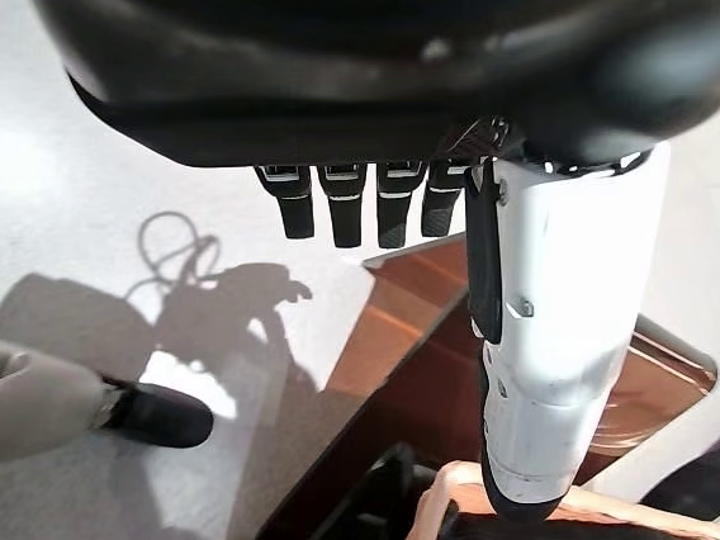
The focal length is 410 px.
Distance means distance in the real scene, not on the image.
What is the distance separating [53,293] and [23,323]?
0.145ft

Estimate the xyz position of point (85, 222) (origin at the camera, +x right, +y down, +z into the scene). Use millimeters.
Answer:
(-347, -60, 525)

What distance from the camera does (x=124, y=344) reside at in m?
0.51

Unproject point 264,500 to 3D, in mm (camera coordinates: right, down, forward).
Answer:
(-121, 291, 519)

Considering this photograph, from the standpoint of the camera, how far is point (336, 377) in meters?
0.59

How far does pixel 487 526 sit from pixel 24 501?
1.607 ft

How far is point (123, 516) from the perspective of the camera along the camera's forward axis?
18.35 inches

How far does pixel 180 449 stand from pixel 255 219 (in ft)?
1.04

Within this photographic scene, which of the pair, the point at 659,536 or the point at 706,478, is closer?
the point at 659,536

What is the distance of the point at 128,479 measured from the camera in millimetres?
477

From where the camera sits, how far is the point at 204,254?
0.57m

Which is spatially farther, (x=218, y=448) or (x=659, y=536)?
(x=218, y=448)

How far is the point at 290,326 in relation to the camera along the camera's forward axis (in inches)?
23.06

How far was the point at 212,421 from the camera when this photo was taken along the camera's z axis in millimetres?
505

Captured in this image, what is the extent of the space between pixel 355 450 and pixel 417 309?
304 millimetres

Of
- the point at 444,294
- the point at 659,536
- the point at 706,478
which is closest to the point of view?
the point at 659,536

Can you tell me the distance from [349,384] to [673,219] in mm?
1079

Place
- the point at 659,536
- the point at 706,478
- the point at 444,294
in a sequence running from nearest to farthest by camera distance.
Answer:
1. the point at 659,536
2. the point at 706,478
3. the point at 444,294

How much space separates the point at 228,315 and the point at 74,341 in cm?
17.5

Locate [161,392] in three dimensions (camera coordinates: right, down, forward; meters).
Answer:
(-0.231, 0.143, 0.483)

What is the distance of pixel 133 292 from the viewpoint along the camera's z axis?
0.52 m

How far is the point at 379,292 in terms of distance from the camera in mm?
651
